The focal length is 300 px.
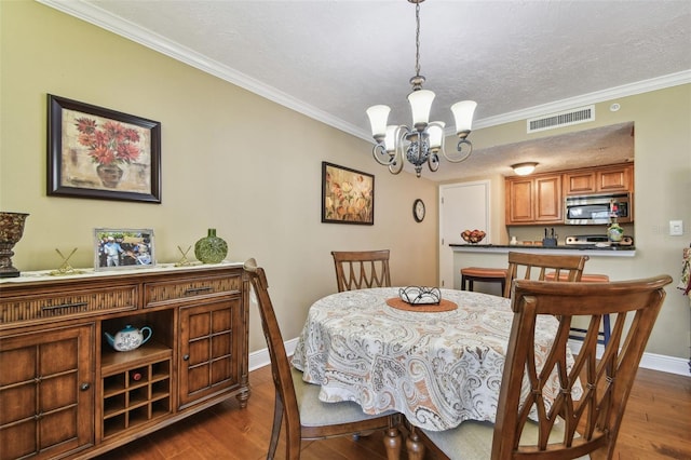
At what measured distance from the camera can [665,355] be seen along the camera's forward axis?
2494mm

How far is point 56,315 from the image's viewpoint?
1289 mm

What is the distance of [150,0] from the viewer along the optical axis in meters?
1.68

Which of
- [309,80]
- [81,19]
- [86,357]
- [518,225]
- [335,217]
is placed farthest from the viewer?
[518,225]

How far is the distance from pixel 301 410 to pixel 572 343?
290cm

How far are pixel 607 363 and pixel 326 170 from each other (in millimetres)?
2744

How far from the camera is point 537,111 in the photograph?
304cm

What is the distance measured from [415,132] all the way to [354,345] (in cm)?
133

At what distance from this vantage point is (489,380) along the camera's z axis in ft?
3.27

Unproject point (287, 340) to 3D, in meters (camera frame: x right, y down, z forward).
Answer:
(-0.55, 1.05, 2.82)

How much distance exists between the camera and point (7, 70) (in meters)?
1.49

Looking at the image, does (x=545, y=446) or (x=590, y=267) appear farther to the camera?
(x=590, y=267)

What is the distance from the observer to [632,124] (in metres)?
2.69

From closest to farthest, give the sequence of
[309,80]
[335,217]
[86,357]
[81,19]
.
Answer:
[86,357] < [81,19] < [309,80] < [335,217]

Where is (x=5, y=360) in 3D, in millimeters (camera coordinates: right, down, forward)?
(-1352, 518, 1177)

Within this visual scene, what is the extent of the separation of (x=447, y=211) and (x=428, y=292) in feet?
12.5

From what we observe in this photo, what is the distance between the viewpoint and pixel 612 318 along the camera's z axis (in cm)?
281

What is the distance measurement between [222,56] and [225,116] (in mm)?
417

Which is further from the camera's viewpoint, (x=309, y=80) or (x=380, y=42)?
(x=309, y=80)

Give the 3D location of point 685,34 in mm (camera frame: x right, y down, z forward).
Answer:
(2214, -1278, 1927)

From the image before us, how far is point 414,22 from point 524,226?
4.49 m

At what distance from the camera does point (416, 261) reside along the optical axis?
15.4 ft

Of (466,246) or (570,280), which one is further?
(466,246)
